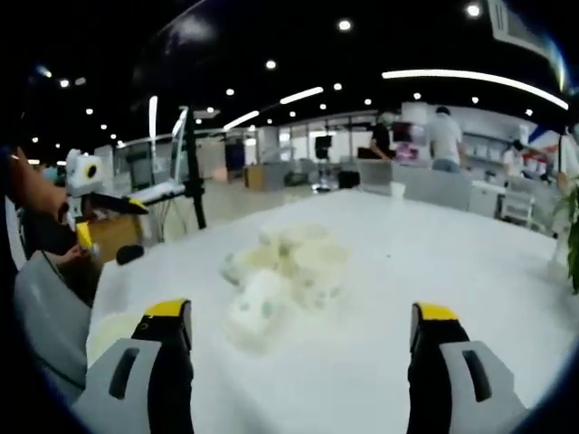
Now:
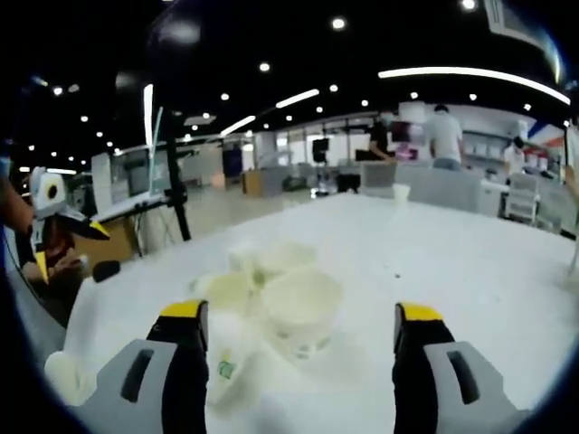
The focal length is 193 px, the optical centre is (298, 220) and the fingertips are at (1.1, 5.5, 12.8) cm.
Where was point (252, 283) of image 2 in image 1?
[278, 256]
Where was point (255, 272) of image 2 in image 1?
[281, 247]
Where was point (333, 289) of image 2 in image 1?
[342, 269]
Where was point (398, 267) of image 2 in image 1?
[397, 256]
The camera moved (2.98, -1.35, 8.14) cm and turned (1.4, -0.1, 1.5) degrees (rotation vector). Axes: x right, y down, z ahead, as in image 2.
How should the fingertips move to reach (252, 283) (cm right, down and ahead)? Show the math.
Match in image 1: (278, 256)
Lens distortion: too large to triangulate
Depth by eye ≈ 23.2 cm
Right of the camera ≈ -5.9 cm
Down from the camera ≈ 8.1 cm
From the fingertips = (right, down, depth) − fingertips = (-5.9, 8.1, 23.2) − (1.1, 5.5, 12.8) = (-7.0, 2.6, 10.4) cm
If I closed now, would that point be between the fingertips? no
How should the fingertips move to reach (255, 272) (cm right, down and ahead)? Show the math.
Match in image 1: (281, 247)
Lens distortion: too large to triangulate
Depth by eye ≈ 23.9 cm
Right of the camera ≈ -5.6 cm
Down from the camera ≈ 6.8 cm
From the fingertips = (right, down, depth) − fingertips = (-5.6, 6.8, 23.9) − (1.1, 5.5, 12.8) = (-6.7, 1.3, 11.1) cm
If I closed now, would that point be between the fingertips? no
